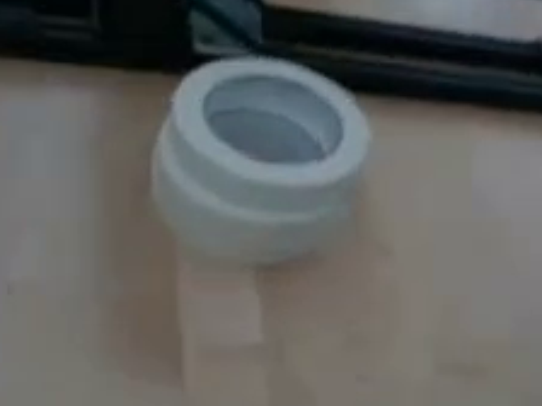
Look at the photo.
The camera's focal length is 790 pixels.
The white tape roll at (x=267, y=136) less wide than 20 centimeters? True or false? true
